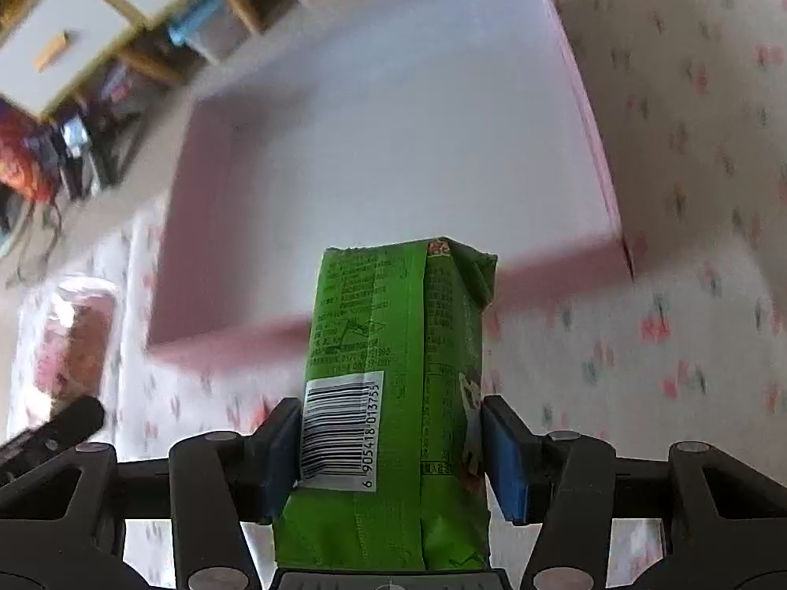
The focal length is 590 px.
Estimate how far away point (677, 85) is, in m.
0.26
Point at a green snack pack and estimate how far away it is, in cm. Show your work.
Location: (399, 379)
Opposite edges: (303, 403), (478, 407)
Apparent span = √((478 - 303)² + (407 - 403)²) = 175 px
Actual span ≈ 3.7 cm
Depth = focal length × actual span / apparent span = 590 × 3.7 / 175 = 12.5 cm
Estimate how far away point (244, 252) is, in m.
0.37
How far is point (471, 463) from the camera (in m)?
0.11
